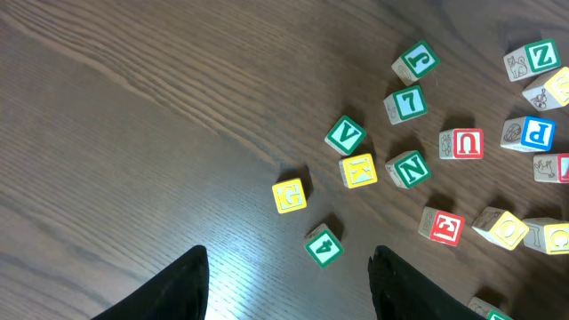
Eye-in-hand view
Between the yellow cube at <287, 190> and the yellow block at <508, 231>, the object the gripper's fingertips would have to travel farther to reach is the yellow block.
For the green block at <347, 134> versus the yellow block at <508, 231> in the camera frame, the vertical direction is up.
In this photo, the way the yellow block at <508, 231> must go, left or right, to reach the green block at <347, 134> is left.
